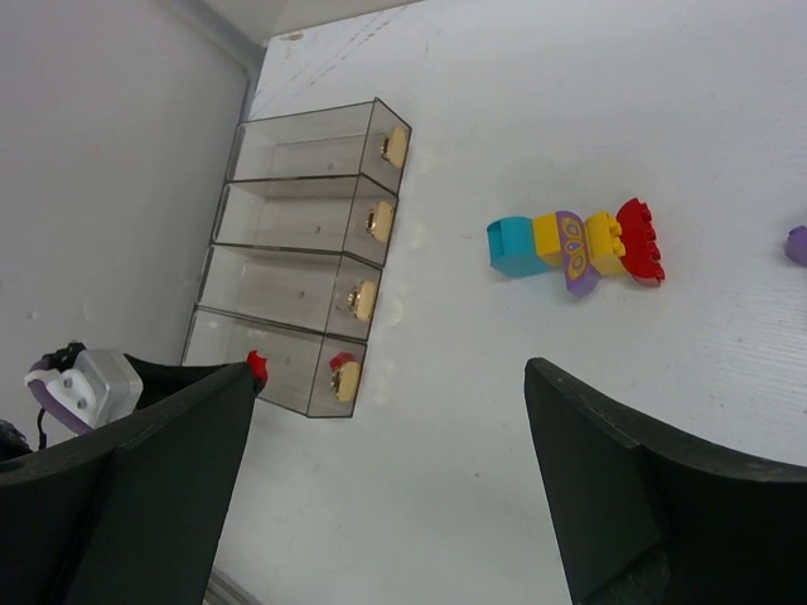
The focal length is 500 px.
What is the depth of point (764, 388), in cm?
33.0
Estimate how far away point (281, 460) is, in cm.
55.7
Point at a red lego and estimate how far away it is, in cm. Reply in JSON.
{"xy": [643, 255], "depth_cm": 35.7}
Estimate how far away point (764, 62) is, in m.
0.365
